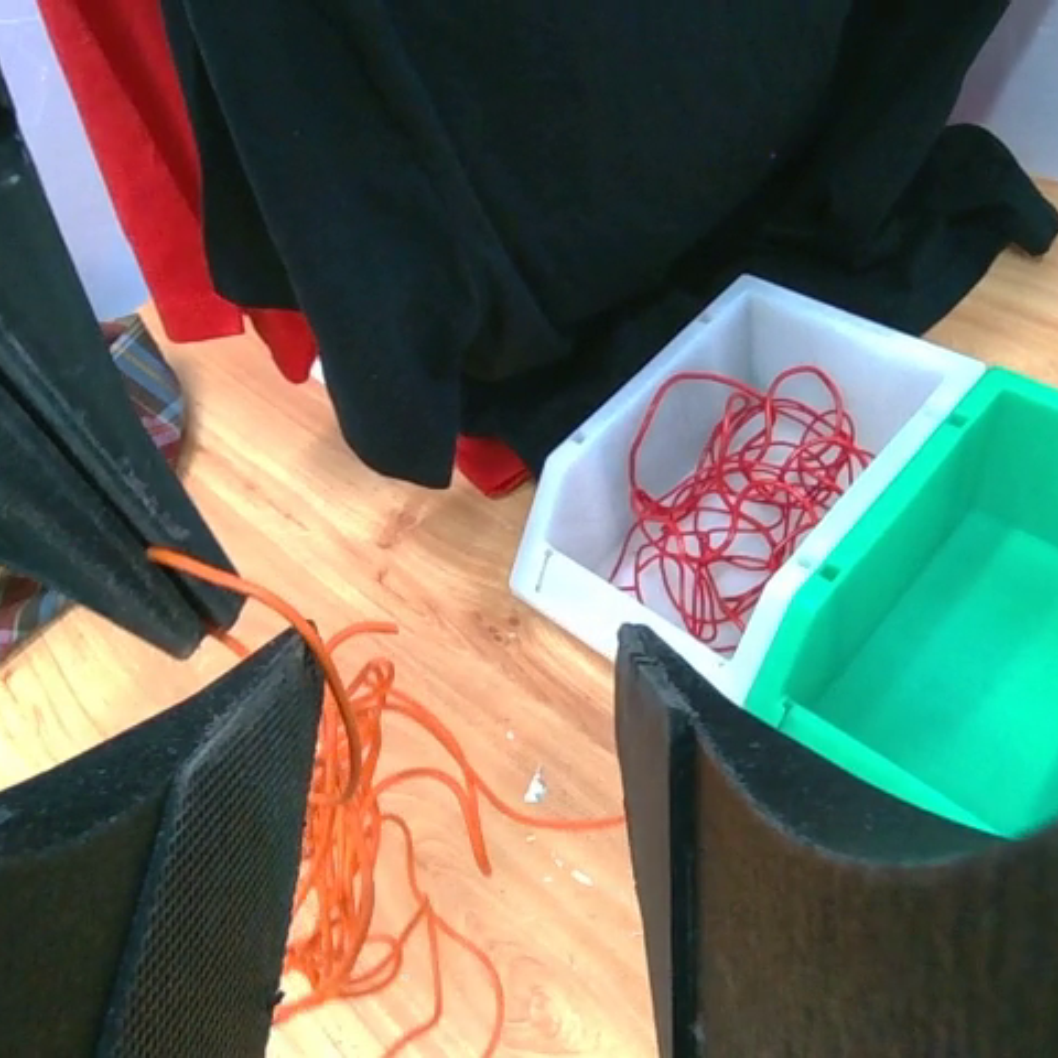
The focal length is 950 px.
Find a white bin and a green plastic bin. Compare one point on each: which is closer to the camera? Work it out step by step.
White bin: at (761, 331), depth ≈ 45.0 cm
Green plastic bin: at (1021, 622), depth ≈ 39.5 cm
Compare the depths: 39.5 < 45.0
Closer to the camera: green plastic bin
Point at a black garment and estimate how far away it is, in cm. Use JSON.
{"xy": [508, 175], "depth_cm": 37.3}
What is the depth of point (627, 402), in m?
0.415
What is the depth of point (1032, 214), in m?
0.510
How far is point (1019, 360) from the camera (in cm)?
48.5
